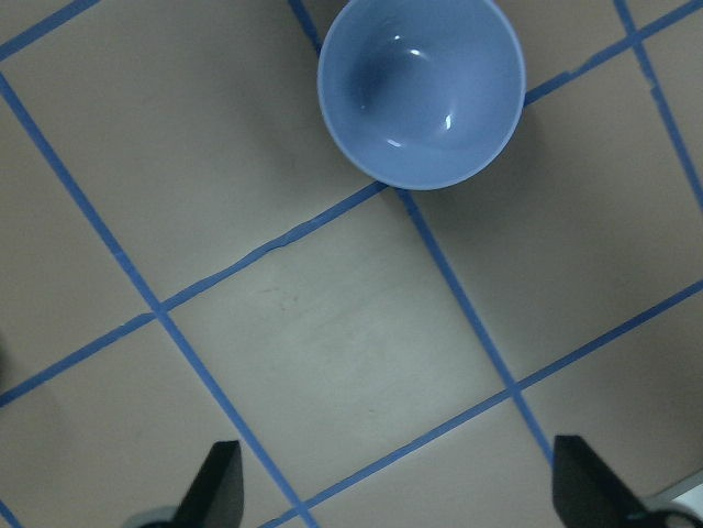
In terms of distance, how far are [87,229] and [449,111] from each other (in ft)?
1.060

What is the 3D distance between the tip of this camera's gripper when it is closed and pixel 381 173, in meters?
0.254

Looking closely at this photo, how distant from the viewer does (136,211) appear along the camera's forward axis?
0.433 metres

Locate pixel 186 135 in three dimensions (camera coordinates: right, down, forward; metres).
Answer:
(-0.140, -0.108, 0.425)

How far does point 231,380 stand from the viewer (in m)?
0.470

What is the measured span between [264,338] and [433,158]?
0.218 meters

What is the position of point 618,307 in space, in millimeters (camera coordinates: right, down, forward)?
(253, 40, 487)

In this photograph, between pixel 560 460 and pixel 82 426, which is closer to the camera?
pixel 560 460

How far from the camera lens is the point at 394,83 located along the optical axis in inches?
16.64

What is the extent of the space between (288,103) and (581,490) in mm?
373

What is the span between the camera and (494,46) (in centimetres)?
38.4

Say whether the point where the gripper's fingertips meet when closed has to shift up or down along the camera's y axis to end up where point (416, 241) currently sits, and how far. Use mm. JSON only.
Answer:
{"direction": "up", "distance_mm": 80}

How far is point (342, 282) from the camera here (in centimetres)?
46.1

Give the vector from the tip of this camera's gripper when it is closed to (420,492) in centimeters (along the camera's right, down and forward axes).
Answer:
(5.3, 16.8, 34.9)

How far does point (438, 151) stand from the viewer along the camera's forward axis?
0.425 meters

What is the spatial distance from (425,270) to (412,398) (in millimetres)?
126

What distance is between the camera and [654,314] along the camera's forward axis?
492 millimetres

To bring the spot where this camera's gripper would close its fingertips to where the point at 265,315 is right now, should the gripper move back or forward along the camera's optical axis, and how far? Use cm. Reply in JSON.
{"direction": "forward", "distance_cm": 30.1}

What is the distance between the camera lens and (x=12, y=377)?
0.453 meters

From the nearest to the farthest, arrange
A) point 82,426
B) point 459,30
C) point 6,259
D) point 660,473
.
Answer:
point 459,30
point 6,259
point 82,426
point 660,473

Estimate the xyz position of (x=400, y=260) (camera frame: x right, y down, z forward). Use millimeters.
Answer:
(42, -5, 462)

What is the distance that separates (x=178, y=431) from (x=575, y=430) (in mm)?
386

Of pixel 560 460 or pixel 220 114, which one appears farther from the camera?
pixel 220 114

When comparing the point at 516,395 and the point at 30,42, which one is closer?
the point at 30,42

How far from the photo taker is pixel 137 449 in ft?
1.558

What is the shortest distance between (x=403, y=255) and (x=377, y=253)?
0.079 ft

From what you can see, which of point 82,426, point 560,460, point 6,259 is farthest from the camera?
point 82,426
